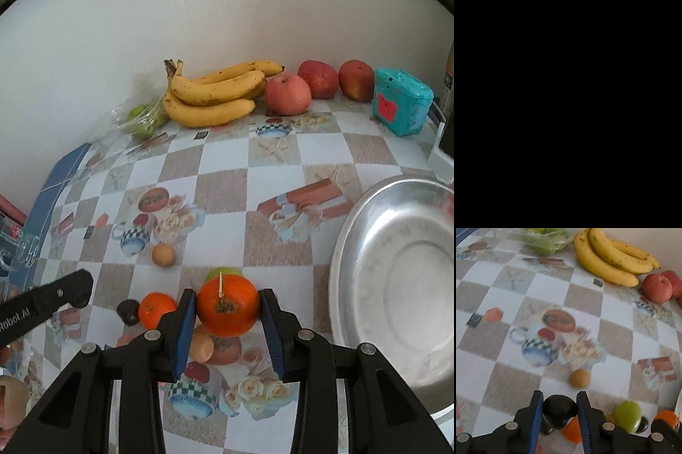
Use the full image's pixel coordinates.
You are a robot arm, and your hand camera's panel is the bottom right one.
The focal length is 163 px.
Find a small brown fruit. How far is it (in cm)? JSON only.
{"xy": [579, 378], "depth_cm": 20.4}
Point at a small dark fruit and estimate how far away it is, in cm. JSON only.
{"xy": [558, 409], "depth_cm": 11.2}
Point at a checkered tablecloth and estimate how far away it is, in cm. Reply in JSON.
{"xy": [471, 373], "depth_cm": 19.9}
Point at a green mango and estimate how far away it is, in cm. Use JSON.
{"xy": [628, 416], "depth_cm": 18.3}
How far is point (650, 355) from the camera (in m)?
0.263
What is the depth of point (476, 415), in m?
0.179
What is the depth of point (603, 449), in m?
0.063
